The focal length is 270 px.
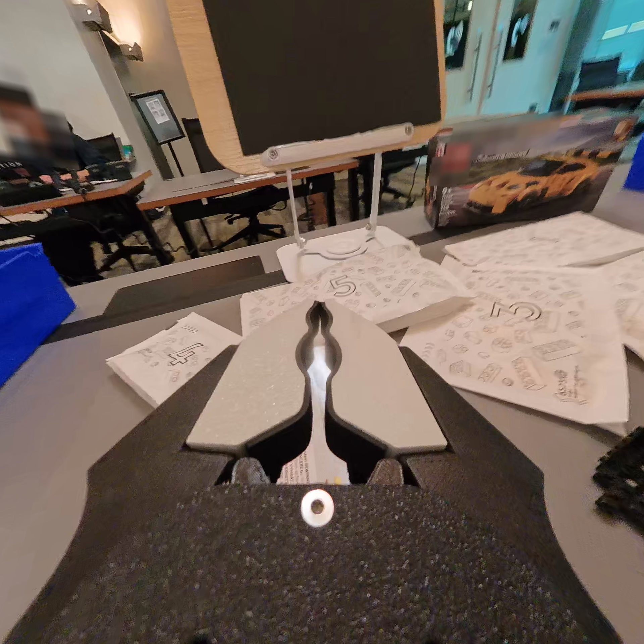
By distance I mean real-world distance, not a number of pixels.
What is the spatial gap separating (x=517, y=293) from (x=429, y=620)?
0.317m

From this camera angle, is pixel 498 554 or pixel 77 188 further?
pixel 77 188

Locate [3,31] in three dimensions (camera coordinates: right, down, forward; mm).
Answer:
(-3226, -2945, 2734)

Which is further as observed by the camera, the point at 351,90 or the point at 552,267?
the point at 351,90

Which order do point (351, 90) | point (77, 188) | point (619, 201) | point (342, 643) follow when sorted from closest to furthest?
point (342, 643), point (351, 90), point (619, 201), point (77, 188)

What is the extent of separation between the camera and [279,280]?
0.425 metres

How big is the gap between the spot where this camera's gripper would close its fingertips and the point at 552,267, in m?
0.314

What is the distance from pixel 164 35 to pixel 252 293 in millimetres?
7235

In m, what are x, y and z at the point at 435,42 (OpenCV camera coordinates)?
(0.151, -0.373, 0.361)

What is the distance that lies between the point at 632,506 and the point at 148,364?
37.1 cm

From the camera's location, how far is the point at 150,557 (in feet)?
0.140

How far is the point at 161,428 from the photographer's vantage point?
0.066 m

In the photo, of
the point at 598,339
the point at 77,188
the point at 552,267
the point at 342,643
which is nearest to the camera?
the point at 342,643

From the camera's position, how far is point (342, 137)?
363 millimetres

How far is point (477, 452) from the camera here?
63 millimetres

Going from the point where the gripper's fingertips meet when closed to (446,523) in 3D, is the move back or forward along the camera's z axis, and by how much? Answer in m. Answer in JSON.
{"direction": "back", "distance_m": 0.096}

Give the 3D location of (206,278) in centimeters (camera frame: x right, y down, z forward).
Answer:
(-20.0, -7.5, 46.7)

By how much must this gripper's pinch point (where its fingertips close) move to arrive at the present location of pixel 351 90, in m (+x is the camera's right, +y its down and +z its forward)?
(0.040, -0.293, 0.209)

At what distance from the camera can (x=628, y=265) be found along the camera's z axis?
0.283 m

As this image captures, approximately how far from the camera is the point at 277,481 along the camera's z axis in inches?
7.24

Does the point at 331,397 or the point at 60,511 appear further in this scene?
the point at 60,511

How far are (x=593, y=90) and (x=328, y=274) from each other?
3.994 metres

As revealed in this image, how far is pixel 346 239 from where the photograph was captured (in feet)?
1.635

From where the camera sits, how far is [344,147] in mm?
363

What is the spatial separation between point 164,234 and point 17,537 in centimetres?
374.0

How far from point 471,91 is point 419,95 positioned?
570.6 centimetres

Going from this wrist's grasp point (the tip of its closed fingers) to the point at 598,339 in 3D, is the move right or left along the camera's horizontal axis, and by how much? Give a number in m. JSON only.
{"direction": "right", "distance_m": 0.223}
